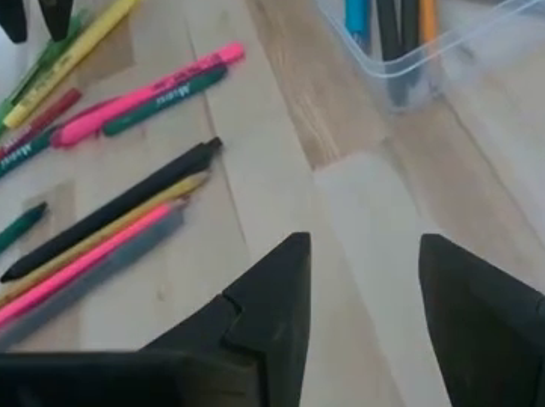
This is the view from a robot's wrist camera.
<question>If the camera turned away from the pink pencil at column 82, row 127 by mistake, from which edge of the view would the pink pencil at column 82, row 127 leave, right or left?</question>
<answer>left</answer>
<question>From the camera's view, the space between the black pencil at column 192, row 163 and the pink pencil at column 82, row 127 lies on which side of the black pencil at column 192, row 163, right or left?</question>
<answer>left</answer>
